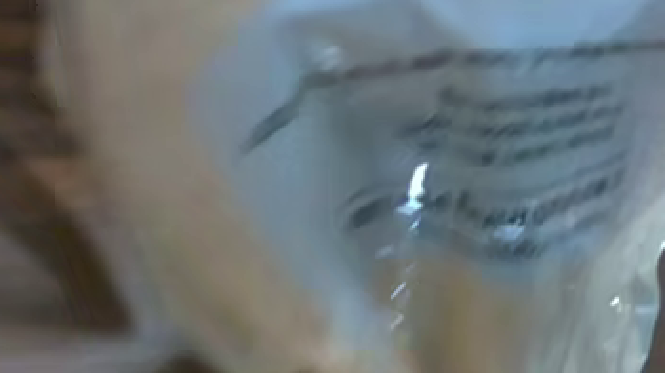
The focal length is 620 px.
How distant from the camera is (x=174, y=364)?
0.409 feet

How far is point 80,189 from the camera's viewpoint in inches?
4.47

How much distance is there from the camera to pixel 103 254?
0.384ft

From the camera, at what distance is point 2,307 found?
0.118 metres

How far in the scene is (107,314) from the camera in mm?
120

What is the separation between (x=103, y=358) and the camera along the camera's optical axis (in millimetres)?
123

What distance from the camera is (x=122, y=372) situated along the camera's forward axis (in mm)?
124

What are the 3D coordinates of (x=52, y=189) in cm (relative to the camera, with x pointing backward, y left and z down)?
(-11.3, 4.7, 0.1)

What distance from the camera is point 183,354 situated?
0.409 ft

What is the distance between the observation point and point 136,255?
118 millimetres

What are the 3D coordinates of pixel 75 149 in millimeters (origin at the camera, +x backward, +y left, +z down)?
(-111, 42, -6)
